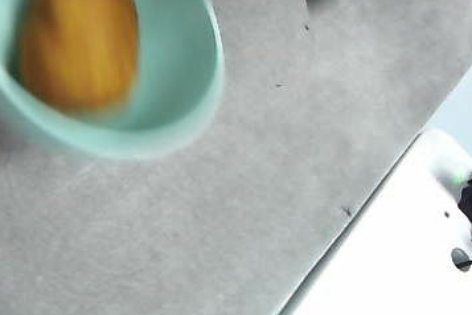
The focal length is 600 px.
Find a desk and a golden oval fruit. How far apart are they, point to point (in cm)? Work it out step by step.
Desk: pixel (48, 291), depth ≈ 31.9 cm
Golden oval fruit: pixel (78, 39), depth ≈ 29.7 cm
Difference in the image plane ≈ 12.8 cm
Depth difference = 31.9 − 29.7 = 2.2 cm
Total distance = √(difference in the image plane² + depth difference²) = √(12.8² + 2.2²) = 13.0 cm
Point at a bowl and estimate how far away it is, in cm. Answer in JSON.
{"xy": [180, 107], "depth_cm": 31.7}
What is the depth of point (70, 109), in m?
0.307
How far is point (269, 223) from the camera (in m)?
0.401
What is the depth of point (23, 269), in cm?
31.8
